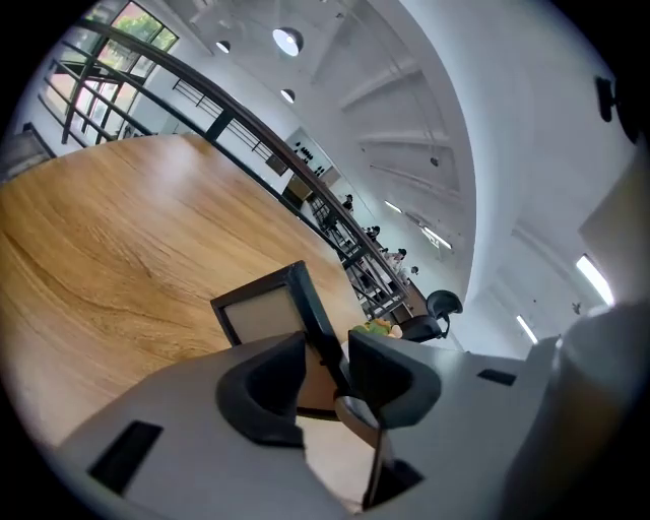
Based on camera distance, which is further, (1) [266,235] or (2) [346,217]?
(2) [346,217]

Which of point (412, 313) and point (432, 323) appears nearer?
point (432, 323)

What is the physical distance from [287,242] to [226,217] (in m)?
0.225

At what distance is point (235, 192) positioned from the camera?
424 millimetres

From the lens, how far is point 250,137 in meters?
4.084

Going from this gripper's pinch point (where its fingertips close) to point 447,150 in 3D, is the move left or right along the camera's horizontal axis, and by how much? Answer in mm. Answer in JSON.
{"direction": "right", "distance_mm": 2463}

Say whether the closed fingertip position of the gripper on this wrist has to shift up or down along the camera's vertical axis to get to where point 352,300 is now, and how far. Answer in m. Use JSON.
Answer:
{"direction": "down", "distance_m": 0.135}

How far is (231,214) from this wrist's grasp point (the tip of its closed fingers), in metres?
0.374

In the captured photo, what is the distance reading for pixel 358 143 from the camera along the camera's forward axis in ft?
15.393

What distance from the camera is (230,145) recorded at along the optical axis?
3767 mm

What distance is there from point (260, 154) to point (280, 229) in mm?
5680

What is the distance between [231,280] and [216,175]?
387 mm

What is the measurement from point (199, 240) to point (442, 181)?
4560mm

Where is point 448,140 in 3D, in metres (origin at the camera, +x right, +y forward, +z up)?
(2.340, 1.985, 2.249)

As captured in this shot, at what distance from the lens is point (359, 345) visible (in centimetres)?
8.2

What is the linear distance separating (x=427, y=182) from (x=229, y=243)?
488.5 cm

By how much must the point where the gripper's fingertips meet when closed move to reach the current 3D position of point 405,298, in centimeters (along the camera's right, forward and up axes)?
(114.8, 190.0, -50.9)

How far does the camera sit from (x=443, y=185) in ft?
10.009

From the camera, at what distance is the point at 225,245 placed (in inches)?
10.65

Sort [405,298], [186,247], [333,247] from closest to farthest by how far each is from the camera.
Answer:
[186,247] → [333,247] → [405,298]

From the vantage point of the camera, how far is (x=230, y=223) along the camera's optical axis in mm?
320

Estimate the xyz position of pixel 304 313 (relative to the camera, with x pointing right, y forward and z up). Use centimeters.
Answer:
(-1.3, 9.5, -3.5)

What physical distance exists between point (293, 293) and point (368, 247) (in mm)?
1184

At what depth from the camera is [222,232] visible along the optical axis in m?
0.284

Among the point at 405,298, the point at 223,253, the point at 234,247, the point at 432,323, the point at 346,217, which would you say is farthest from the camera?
the point at 405,298

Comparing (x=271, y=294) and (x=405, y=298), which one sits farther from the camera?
(x=405, y=298)

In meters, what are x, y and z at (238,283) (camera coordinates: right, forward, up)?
(-0.150, 0.242, -0.043)
